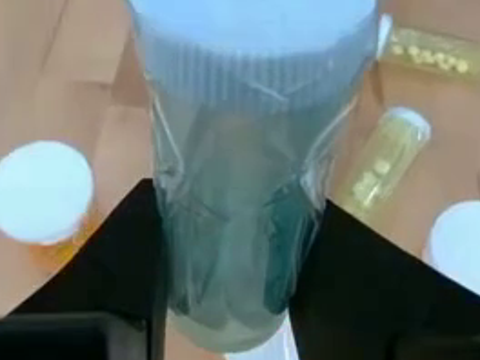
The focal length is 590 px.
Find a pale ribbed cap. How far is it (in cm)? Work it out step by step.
Pixel: (253, 0)
Edges: (133, 20), (375, 20)
Size in pixels = 375 − 133 = 242 px
Real size ≈ 2.7 cm
Depth = focal length × real size ÷ size in pixels = 590 × 2.7 ÷ 242 = 6.6 cm
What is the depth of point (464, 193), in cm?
31.3
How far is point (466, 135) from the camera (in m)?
0.33
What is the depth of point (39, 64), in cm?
37.0
